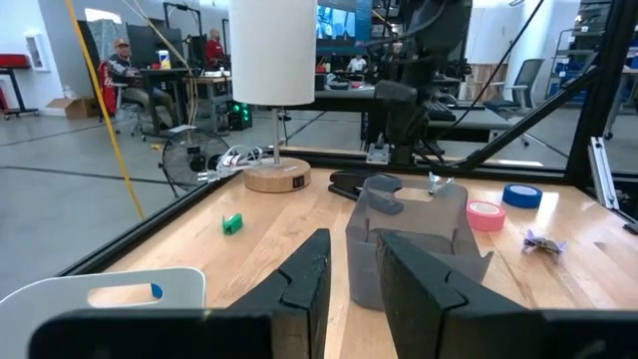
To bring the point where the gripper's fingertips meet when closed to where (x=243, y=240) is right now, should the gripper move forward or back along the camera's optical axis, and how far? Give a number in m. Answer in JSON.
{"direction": "forward", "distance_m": 0.353}

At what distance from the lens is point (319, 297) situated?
0.07 meters

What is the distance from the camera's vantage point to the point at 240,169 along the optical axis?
634 millimetres

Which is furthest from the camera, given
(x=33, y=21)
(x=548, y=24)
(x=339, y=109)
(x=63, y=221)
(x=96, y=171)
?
(x=33, y=21)

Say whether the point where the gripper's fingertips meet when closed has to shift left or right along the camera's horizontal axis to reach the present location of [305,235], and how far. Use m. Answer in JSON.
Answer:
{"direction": "left", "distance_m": 0.034}

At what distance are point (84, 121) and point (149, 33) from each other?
2.65 metres

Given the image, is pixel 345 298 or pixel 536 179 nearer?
pixel 345 298

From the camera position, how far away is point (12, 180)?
3089 millimetres

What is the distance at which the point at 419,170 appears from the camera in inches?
28.69

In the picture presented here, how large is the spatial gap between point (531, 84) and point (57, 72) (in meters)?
7.37

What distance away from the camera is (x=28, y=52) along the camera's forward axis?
5356mm

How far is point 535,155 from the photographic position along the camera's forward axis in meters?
3.22

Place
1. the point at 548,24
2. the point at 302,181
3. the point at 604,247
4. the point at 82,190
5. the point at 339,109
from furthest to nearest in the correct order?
the point at 548,24 → the point at 82,190 → the point at 339,109 → the point at 302,181 → the point at 604,247

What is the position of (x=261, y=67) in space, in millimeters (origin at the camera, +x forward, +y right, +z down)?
(550, -102, -198)

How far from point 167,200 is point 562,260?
2.81 meters

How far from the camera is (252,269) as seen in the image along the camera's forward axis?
1.307ft

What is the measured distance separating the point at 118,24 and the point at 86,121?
2075mm

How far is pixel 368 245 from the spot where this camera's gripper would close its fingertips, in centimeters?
20.1

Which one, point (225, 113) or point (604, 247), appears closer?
point (604, 247)

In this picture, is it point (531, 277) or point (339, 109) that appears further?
point (339, 109)

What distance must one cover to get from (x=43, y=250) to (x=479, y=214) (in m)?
2.50

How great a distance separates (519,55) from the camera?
469.2 centimetres

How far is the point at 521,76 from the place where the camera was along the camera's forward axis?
164.70 inches

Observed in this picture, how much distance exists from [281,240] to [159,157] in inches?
153.50

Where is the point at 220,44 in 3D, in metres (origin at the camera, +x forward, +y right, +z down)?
(4.691, -1.472, -2.028)

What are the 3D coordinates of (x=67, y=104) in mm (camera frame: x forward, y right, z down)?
(5644, -4496, -1397)

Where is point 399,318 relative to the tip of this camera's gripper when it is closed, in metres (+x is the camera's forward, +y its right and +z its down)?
(-0.027, 0.010, 0.016)
